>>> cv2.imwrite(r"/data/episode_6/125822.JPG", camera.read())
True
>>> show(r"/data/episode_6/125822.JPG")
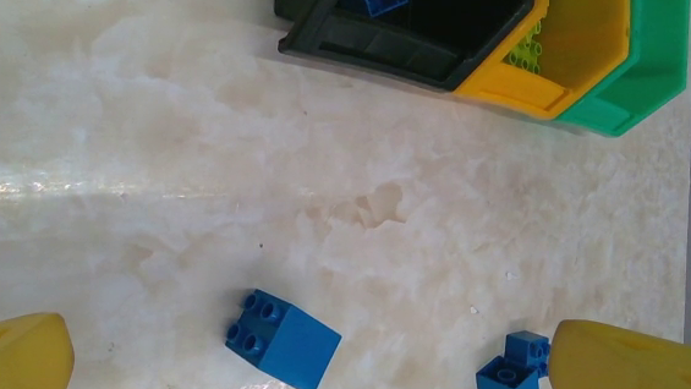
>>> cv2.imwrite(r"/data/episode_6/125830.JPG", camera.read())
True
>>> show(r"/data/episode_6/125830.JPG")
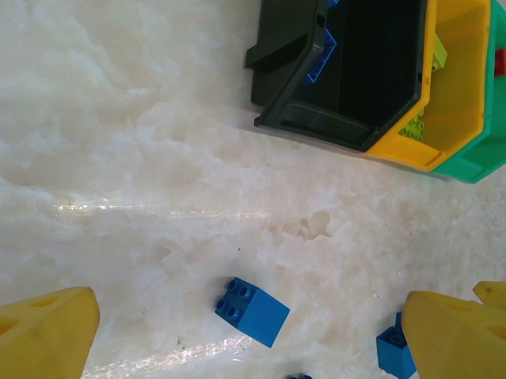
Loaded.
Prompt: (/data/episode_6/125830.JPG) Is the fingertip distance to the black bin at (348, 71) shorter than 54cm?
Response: yes

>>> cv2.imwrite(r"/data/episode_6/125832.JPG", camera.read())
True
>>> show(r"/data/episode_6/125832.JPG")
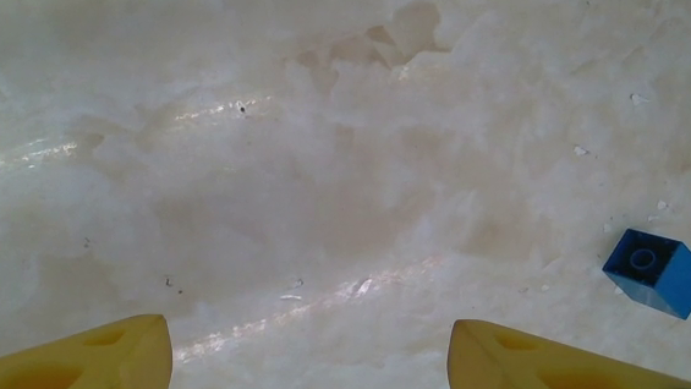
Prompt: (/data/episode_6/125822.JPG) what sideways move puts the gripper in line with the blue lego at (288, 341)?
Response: left by 1.0cm

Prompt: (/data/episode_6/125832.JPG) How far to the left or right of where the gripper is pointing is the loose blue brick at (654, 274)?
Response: right by 19.3cm

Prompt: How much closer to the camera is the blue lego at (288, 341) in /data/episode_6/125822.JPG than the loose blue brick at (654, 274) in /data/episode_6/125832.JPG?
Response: 4.6cm

